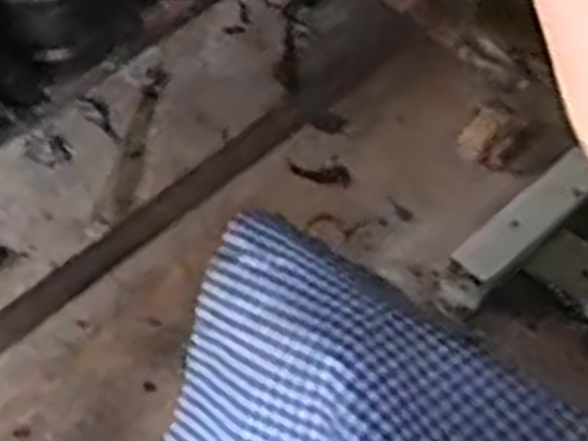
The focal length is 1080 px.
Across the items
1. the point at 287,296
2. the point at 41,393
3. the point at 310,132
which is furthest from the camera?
the point at 310,132

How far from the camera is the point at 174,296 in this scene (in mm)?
1261

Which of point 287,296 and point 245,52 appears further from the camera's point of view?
point 245,52

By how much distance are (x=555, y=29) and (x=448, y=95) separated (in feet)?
3.149

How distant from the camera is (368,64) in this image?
4.499ft

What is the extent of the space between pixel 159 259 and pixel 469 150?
0.394 meters

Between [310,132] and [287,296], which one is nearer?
[287,296]

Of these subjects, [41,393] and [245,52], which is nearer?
[41,393]

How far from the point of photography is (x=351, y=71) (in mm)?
1380

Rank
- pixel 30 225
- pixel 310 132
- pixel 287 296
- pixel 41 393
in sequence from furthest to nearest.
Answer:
pixel 310 132 > pixel 30 225 > pixel 41 393 > pixel 287 296

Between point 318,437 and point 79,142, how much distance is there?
0.820 m

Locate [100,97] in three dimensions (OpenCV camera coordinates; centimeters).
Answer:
(-26.1, -16.7, 143.1)

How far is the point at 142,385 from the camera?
1186mm

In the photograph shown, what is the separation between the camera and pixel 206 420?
0.726m

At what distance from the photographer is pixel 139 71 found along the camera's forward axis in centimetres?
147.1

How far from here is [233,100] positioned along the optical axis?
4.764ft

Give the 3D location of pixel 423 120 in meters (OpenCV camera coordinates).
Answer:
(0.162, -0.127, 1.397)

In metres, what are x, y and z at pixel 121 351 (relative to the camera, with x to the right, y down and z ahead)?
(-0.199, 0.151, 1.224)

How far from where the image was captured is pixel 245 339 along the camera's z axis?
2.319 feet

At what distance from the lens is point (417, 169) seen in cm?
143.0

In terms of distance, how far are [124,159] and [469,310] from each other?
1.548 ft

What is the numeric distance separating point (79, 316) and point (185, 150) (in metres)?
0.285

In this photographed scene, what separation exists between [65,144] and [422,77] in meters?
0.458
